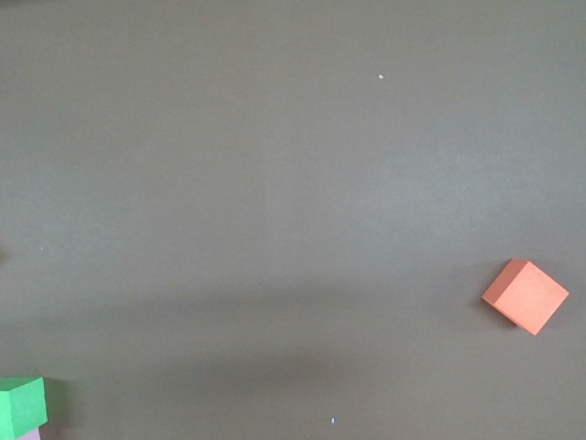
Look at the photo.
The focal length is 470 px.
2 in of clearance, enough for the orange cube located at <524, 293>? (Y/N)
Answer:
N
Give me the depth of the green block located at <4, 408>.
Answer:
Around 22.0 in
